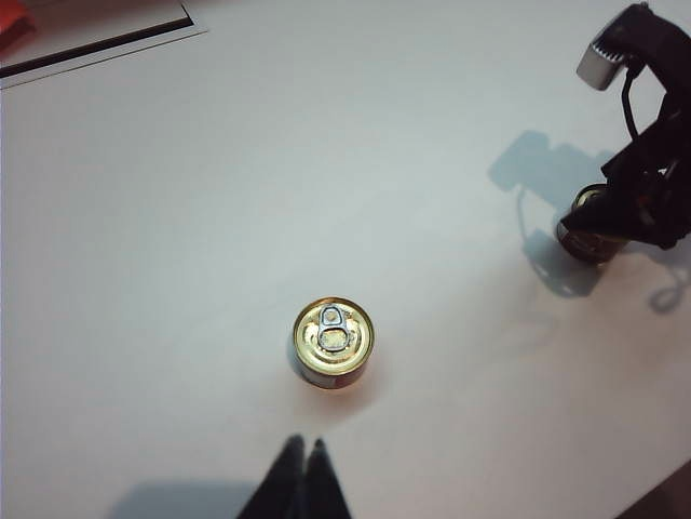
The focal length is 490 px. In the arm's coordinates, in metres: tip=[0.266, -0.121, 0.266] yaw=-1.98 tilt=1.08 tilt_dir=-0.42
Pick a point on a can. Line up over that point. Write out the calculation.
Can: at (332, 330)
Going straight down, the gripper lands: below the image
Offset right in the image ~ -0.002 m
Offset up in the image ~ 0.102 m
Image right, in the arm's axes = (cos(yaw), sin(yaw)) = (cos(-1.98), sin(-1.98)) = (-0.398, -0.917)
Image up, in the arm's axes = (-sin(yaw), cos(yaw)) = (0.917, -0.398)
Move = offset right * image right + offset up * image up = -0.002 * (-0.398, -0.917) + 0.102 * (0.917, -0.398) = (0.094, -0.039) m
Target = tip + move = (0.266, -0.121) + (0.094, -0.039) = (0.360, -0.160) m
Length of the move = sqrt(0.094**2 + (-0.039)**2) = 0.102 m
Lined up already (within 0.02 m)? 0.102 >= 0.02, so no
